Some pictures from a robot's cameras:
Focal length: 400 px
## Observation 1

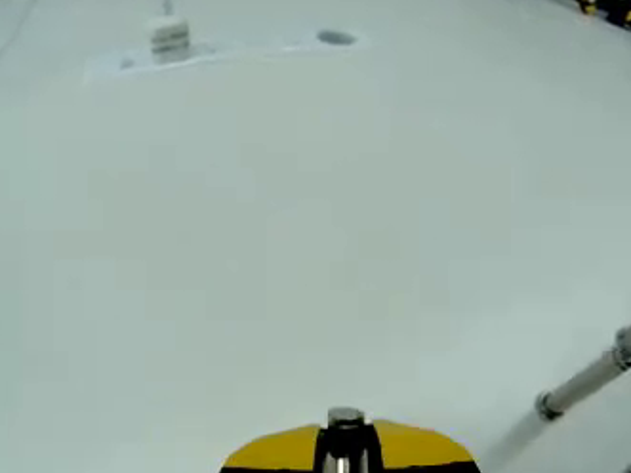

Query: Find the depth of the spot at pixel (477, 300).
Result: 19.6 cm
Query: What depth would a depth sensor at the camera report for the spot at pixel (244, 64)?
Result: 33.5 cm
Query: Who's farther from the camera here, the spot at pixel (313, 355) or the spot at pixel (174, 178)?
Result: the spot at pixel (174, 178)
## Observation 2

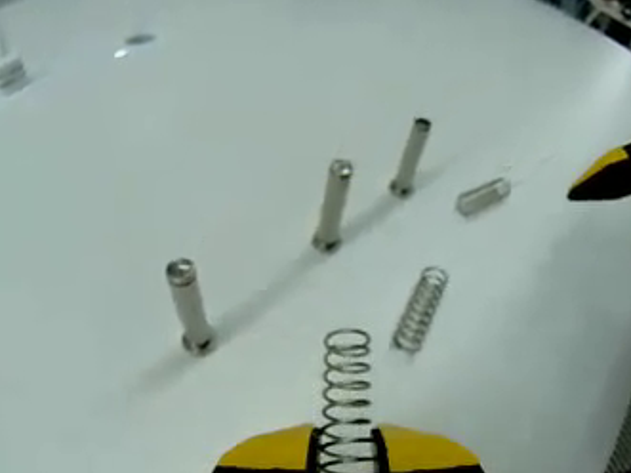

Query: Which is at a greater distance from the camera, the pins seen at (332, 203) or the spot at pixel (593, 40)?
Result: the spot at pixel (593, 40)
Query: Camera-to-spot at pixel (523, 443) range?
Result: 16.7 cm
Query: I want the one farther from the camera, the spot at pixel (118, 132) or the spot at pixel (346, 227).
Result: the spot at pixel (118, 132)
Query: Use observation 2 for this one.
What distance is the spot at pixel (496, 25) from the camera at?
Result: 72.0 cm
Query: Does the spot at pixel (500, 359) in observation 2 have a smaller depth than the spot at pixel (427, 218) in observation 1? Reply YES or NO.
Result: YES
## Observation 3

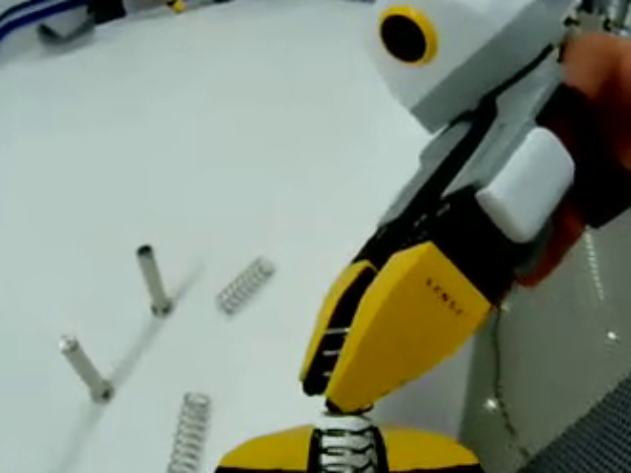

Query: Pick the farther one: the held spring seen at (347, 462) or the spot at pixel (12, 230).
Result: the spot at pixel (12, 230)
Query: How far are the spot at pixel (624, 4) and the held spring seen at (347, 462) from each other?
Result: 671.5 cm
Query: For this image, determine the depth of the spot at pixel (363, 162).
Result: 45.0 cm
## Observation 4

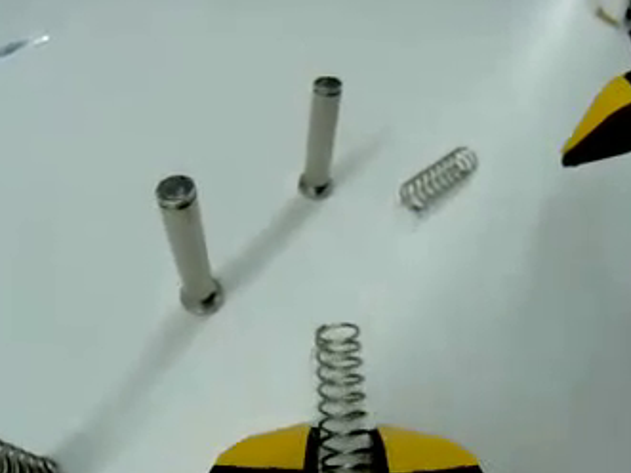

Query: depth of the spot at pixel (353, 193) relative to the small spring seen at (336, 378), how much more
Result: 6.1 cm
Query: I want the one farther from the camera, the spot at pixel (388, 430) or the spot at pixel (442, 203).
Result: the spot at pixel (442, 203)
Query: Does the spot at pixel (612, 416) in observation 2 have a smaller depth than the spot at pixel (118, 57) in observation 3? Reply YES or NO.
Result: YES
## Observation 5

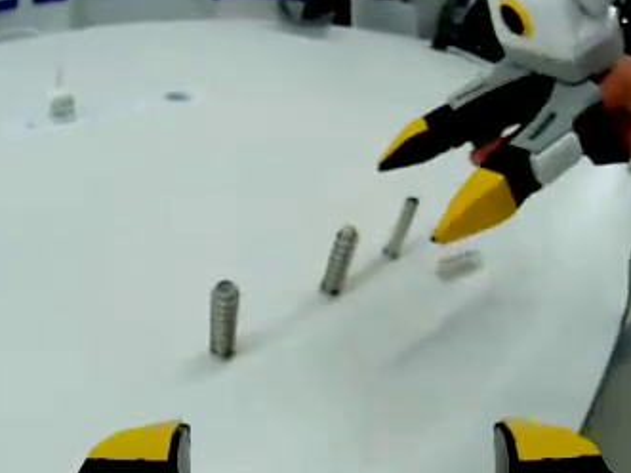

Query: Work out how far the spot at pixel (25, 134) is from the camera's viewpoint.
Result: 38.1 cm
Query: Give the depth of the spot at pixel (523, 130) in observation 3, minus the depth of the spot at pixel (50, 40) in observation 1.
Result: -26.5 cm
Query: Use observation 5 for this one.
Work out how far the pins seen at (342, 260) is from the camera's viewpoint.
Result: 27.6 cm
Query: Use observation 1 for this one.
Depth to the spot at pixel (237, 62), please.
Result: 33.7 cm
